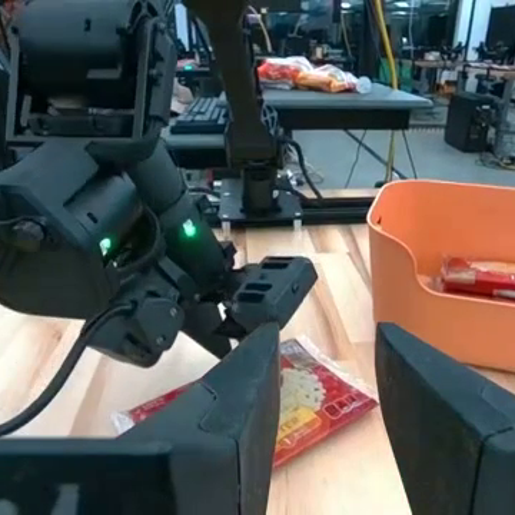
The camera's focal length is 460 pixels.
How much should the hand move up or down, in its own frame, to line up with the popcorn bag located at column 325, row 398? In millimetres, please. 171 mm down
Along the gripper's forward direction, how far do the fingertips have left to the popcorn bag located at column 325, row 398? In millimetres, please. 202 mm
